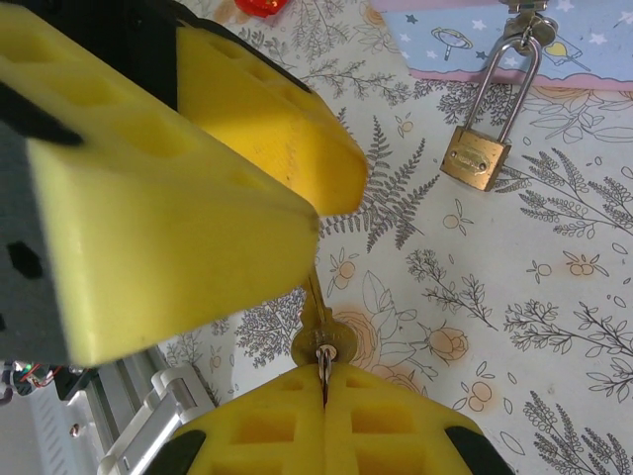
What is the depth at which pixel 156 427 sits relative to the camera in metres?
0.242

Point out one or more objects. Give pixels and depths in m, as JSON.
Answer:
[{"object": "tin", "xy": [475, 30], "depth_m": 0.193}, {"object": "padlock", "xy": [478, 158], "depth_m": 0.198}, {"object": "key", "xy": [318, 332], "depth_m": 0.093}]

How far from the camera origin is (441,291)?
7.99 inches

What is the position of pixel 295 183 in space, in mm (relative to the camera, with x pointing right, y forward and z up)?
(-6, 103, 14)

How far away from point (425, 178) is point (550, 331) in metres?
0.104

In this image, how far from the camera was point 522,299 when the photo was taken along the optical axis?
182 millimetres

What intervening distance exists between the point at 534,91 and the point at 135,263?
0.232m

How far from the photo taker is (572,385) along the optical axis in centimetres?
16.2

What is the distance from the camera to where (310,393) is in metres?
0.075

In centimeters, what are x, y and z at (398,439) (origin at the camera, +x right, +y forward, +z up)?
(1.2, 6.0, -3.2)

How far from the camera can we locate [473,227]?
0.674 feet

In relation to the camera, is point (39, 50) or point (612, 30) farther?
point (612, 30)

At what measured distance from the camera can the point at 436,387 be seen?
7.43 inches

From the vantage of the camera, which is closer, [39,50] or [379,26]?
[39,50]

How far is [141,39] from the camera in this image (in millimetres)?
104

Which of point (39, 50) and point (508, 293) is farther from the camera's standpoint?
point (508, 293)

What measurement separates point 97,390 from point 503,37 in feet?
1.267

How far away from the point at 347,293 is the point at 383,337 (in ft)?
0.114
